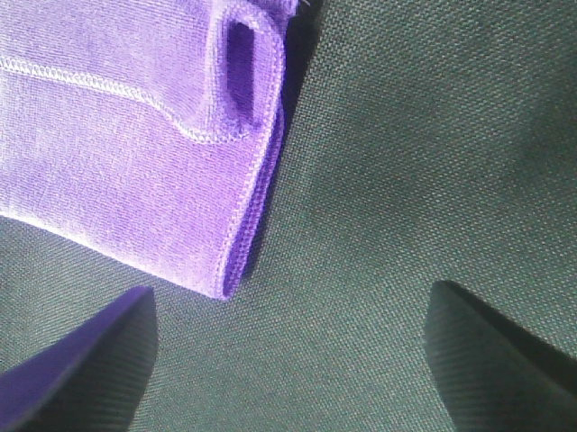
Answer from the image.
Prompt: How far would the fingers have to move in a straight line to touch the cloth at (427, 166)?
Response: 0.089 m in a straight line.

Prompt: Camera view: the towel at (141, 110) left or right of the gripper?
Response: Left.

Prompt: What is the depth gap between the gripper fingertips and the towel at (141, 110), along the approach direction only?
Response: 0.087 m along the approach axis.

